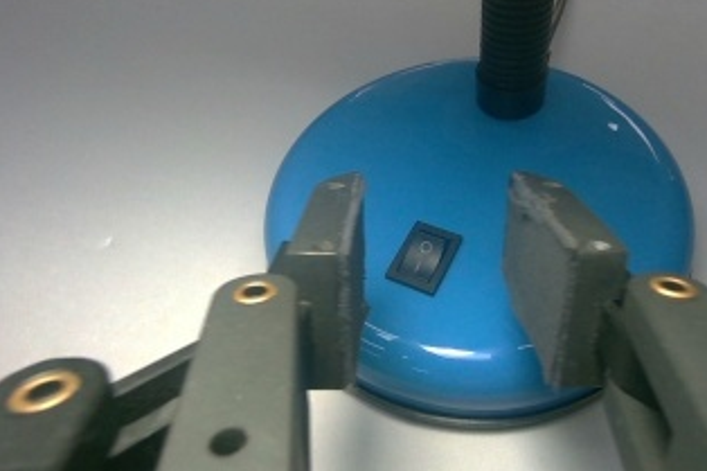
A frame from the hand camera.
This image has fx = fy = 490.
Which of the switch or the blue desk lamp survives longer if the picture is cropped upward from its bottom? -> The blue desk lamp.
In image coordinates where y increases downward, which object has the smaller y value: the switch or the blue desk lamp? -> The blue desk lamp.
